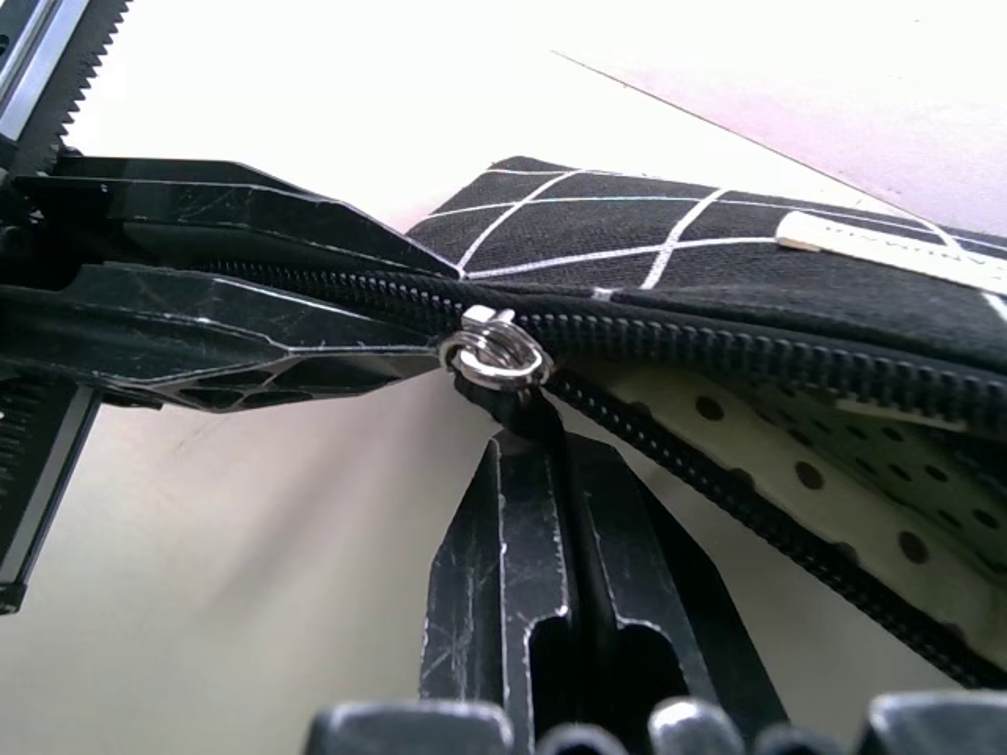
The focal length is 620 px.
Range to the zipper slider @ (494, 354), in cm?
7.5 centimeters.
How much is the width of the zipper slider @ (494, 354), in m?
0.012 meters.
